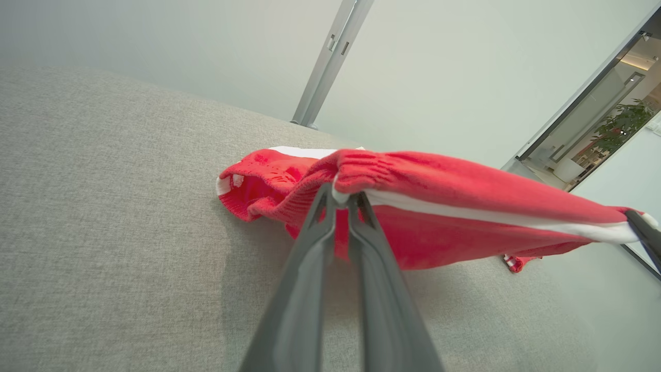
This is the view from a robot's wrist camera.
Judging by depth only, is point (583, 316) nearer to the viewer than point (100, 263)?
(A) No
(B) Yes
A
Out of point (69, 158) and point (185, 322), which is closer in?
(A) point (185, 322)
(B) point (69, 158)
A
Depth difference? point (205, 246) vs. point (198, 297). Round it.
3 cm
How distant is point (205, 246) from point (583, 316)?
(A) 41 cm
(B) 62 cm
B
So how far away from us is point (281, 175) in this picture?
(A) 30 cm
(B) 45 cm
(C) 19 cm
C
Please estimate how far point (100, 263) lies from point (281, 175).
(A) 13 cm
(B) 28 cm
A
